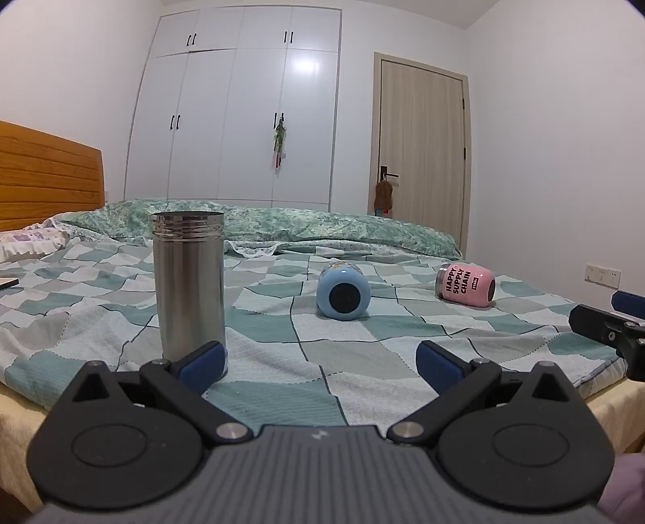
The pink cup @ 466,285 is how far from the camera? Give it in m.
The pink cup @ 466,285 sits about 0.549 metres away.
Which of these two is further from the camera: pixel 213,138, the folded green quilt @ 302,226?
Farther: pixel 213,138
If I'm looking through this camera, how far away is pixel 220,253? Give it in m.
Around 0.246 metres.
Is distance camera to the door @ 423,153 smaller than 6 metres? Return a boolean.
True
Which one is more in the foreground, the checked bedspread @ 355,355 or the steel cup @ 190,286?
I'd say the steel cup.
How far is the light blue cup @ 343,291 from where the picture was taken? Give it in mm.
Looks like 435 millimetres.
